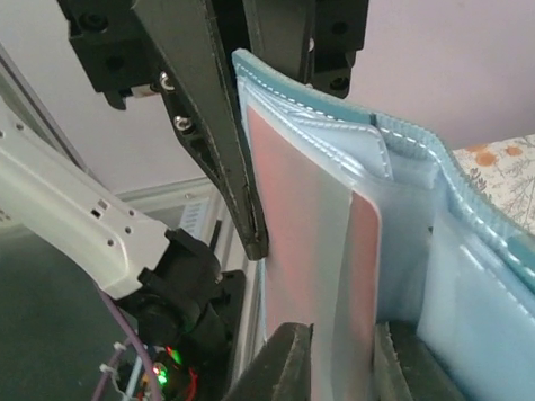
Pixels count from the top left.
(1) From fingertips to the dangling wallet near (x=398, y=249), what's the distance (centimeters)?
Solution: The fingertips are 2.8 cm from the dangling wallet near (x=398, y=249).
